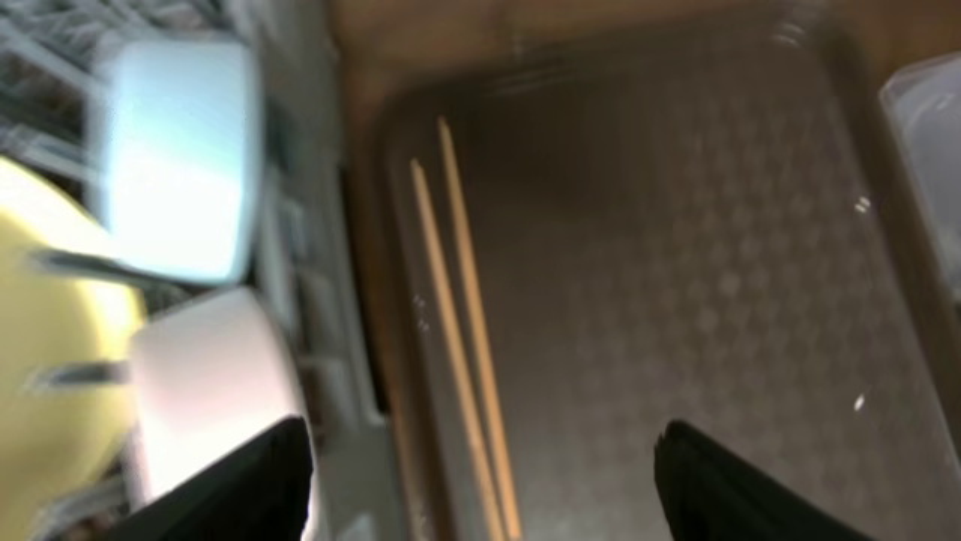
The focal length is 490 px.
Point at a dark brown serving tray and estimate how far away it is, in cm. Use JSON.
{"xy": [712, 292], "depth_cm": 27.5}
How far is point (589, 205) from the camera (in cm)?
28.5
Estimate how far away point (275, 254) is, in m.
0.191
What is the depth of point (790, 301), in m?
0.271
